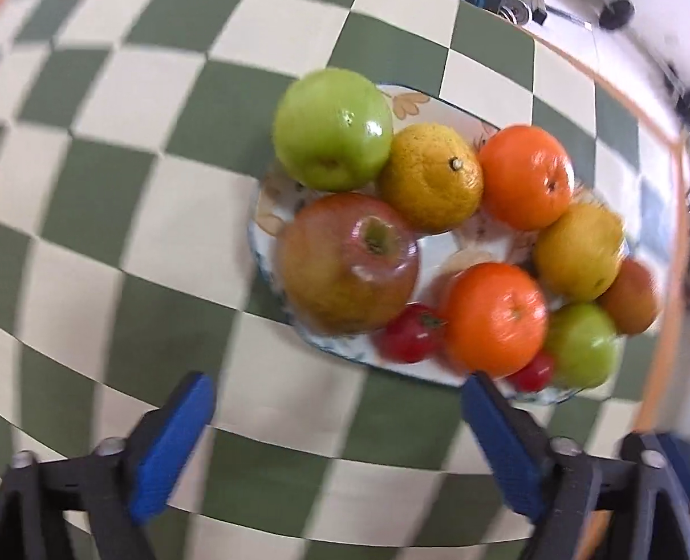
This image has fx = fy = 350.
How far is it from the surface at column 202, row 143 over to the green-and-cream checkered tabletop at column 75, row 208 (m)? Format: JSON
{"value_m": 0.102}
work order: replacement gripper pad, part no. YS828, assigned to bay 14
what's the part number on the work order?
YS828
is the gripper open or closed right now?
it's open
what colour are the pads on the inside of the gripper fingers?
blue
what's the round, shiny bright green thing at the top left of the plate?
it looks like a green apple.
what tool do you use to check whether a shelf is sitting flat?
a spirit level
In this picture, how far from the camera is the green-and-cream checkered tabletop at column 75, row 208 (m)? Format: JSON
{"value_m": 0.184}
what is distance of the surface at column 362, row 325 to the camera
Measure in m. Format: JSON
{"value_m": 0.163}
